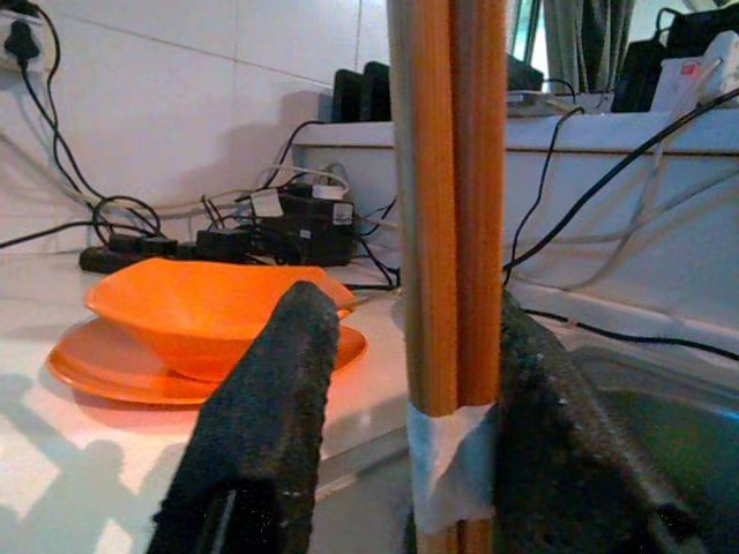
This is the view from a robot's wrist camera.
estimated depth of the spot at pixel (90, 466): 240 millimetres.
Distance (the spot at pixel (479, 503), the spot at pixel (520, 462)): 13 millimetres.
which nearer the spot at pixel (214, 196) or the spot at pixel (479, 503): The spot at pixel (479, 503).
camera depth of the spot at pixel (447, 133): 63 millimetres.
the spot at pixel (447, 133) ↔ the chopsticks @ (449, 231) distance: 13 millimetres.
